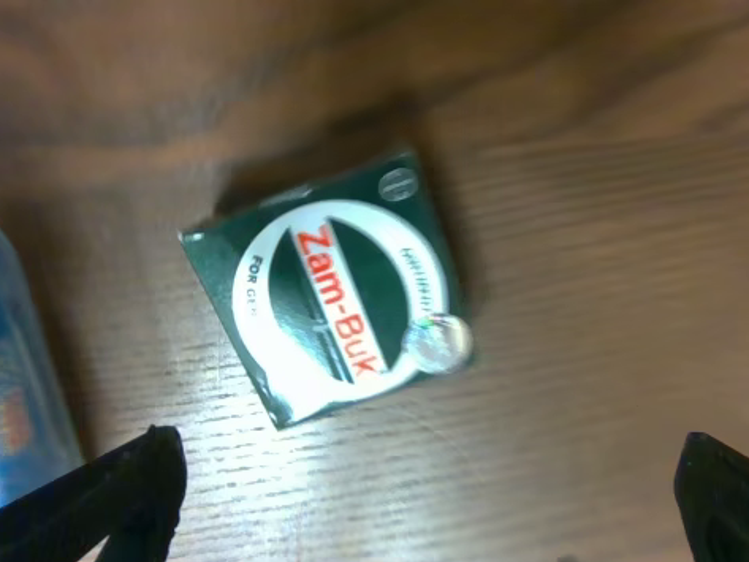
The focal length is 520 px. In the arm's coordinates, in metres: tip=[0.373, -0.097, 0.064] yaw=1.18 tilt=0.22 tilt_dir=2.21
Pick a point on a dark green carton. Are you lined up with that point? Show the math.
Dark green carton: at (326, 269)
Going straight down, the gripper lands at: (408, 363)
Gap right in the image ≈ -0.021 m
Gap up in the image ≈ 0.027 m
Image right, in the arm's axes = (cos(yaw), sin(yaw)) = (cos(1.18), sin(1.18)) = (0.381, 0.925)
Image up, in the arm's axes = (-sin(yaw), cos(yaw)) = (-0.925, 0.381)
Move = gap right × image right + gap up × image up = -0.021 × (0.381, 0.925) + 0.027 × (-0.925, 0.381) = (-0.033, -0.009) m
New position = tip + move = (0.373, -0.097) + (-0.033, -0.009) = (0.340, -0.106) m
Length of the move = √((-0.033)² + (-0.009)²) = 0.034 m
Lined up (within 0.02 m)? 0.034 ≥ 0.02, so no
